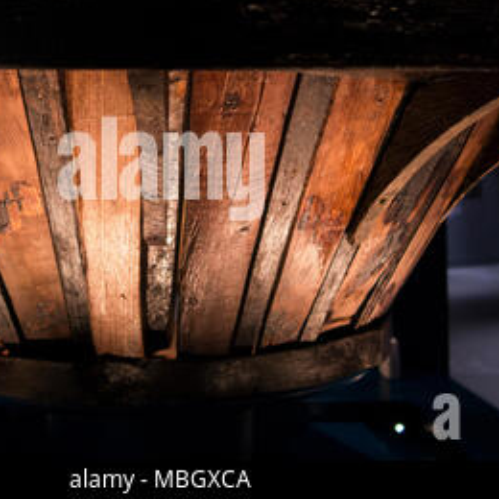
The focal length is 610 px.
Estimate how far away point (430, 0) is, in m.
0.791
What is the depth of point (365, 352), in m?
1.221
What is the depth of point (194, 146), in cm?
89.6
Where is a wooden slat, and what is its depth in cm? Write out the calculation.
Pixel: (110, 215)
Opposite edges: (98, 71), (119, 354)
Span in pixels = sqrt((119 - 98)**2 + (354 - 71)**2) = 284 px
True span ~ 45.0 cm
Depth = focal length * true span / span in pixels = 610 * 45.0 / 284 = 96.7 cm
